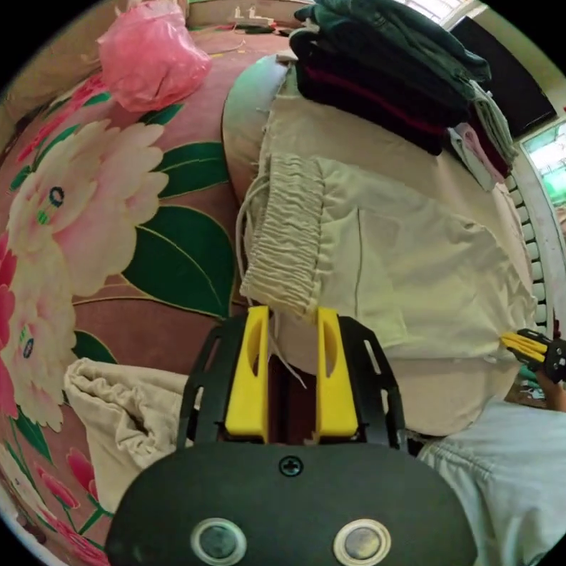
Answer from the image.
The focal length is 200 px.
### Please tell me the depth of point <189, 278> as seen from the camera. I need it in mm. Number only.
254

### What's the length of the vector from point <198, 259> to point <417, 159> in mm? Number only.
429

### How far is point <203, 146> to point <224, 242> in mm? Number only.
196

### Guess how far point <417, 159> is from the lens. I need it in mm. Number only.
303

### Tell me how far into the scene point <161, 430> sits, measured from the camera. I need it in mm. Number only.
130

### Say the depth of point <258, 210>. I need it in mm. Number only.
198

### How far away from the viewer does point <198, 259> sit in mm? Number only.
261

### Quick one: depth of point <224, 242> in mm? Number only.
272

